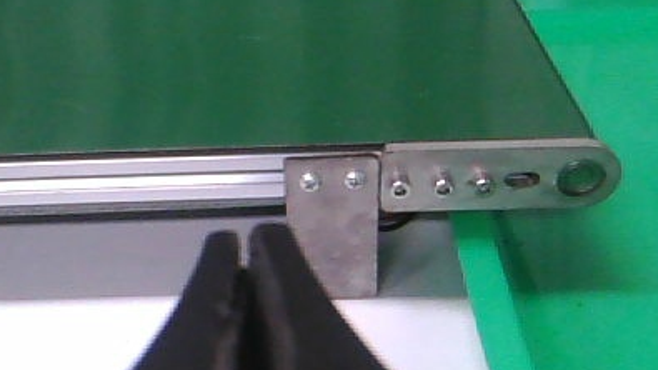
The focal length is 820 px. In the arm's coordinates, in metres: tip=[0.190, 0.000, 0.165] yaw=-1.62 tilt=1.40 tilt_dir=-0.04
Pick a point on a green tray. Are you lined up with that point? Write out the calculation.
Green tray: pixel (630, 310)
Going straight down, the gripper lands: below the image
Offset right in the image ~ 0.134 m
Offset up in the image ~ 0.133 m
Image right, in the arm's axes = (cos(yaw), sin(yaw)) = (cos(-1.62), sin(-1.62)) = (-0.049, -0.999)
Image up, in the arm's axes = (-sin(yaw), cos(yaw)) = (0.999, -0.049)
Move = offset right * image right + offset up * image up = 0.134 * (-0.049, -0.999) + 0.133 * (0.999, -0.049) = (0.126, -0.140) m
Goal = tip + move = (0.190, 0.000) + (0.126, -0.140) = (0.316, -0.140) m
Length of the move = sqrt(0.126**2 + (-0.140)**2) = 0.188 m
Lined up (within 0.02 m)? 0.188 >= 0.02, so no
